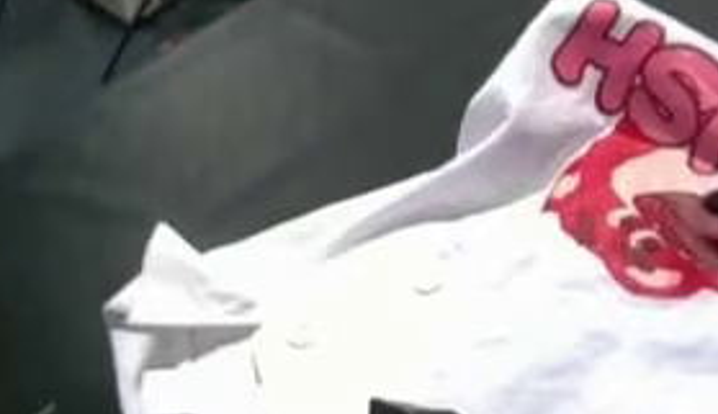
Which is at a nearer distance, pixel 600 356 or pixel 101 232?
pixel 600 356

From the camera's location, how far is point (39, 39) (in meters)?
2.848

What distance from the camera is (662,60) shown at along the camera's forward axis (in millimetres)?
330

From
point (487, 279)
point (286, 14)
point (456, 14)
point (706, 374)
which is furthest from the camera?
point (286, 14)

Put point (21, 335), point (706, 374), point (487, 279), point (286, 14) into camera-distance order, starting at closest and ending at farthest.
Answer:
point (706, 374)
point (487, 279)
point (21, 335)
point (286, 14)

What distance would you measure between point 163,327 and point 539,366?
0.464 feet

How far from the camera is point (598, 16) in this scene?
13.40 inches

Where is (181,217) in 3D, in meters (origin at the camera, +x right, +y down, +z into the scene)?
(-0.097, 0.005, 0.453)

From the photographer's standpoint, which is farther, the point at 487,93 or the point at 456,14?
the point at 456,14

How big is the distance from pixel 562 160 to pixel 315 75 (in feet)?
0.688

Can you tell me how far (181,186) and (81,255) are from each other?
6.9 cm

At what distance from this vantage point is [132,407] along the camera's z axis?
319 mm

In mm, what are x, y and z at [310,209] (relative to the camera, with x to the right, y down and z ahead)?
(-26, 1, 426)

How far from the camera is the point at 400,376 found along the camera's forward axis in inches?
11.64

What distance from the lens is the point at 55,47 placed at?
108.36 inches

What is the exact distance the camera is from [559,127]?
33.8 cm

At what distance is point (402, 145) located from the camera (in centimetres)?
44.2

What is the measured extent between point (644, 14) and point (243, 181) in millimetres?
213

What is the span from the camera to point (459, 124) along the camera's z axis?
442mm

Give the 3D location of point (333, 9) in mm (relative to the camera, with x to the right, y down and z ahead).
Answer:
(-19, -130, 566)

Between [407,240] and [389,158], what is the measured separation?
10.2 centimetres

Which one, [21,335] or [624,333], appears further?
[21,335]

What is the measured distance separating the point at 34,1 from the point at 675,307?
3.270m
